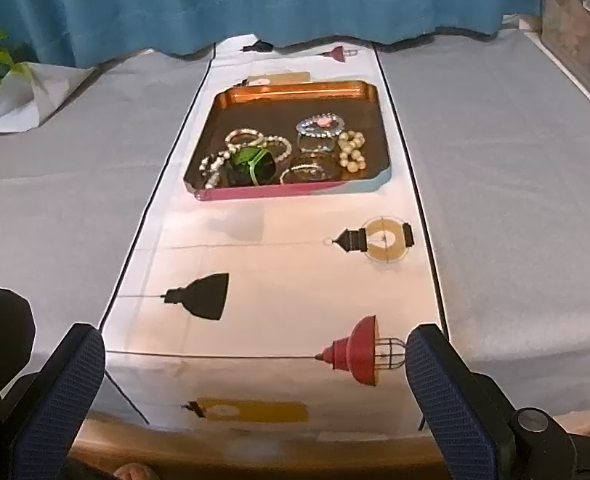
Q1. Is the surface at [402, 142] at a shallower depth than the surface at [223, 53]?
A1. Yep.

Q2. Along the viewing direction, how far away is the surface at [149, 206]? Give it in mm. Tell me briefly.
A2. 534 mm, roughly.

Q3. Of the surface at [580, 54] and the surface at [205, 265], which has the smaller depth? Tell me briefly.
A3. I'd say the surface at [205, 265].

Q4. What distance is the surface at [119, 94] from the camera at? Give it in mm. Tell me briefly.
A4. Approximately 780 mm.

